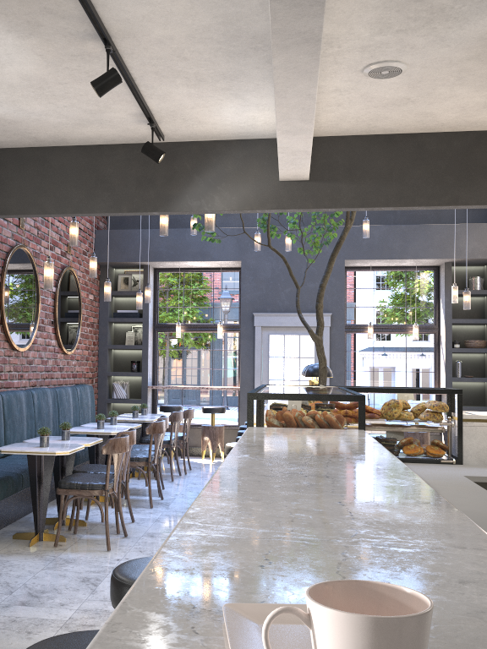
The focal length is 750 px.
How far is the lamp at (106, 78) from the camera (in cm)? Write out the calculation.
Opposite edges: (110, 48), (93, 87)
Real span ≈ 21.3 cm
Span in pixels = √((110 − 93)² + (87 − 48)²) = 43 px
Depth = focal length × real span ÷ span in pixels = 750 × 21.3 ÷ 43 = 371.5 cm
